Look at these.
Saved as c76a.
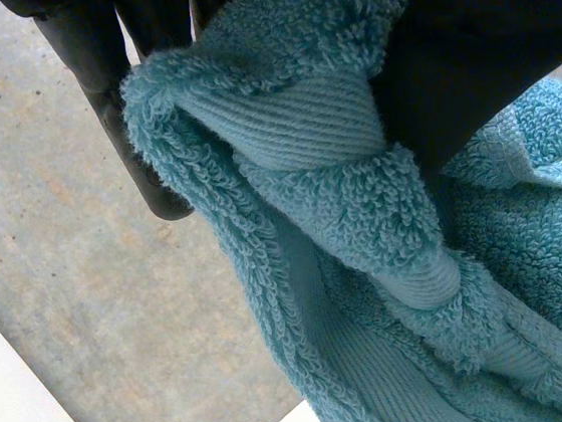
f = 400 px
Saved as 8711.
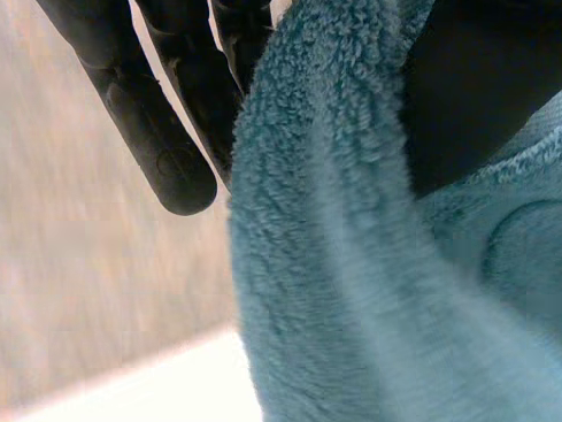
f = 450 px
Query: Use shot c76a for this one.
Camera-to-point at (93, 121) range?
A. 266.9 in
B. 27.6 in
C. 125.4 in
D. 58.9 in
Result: B.
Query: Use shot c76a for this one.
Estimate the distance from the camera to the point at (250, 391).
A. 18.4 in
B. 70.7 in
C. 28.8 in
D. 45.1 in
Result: C.
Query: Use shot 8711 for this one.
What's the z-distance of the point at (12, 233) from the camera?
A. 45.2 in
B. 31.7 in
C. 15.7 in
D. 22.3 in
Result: D.
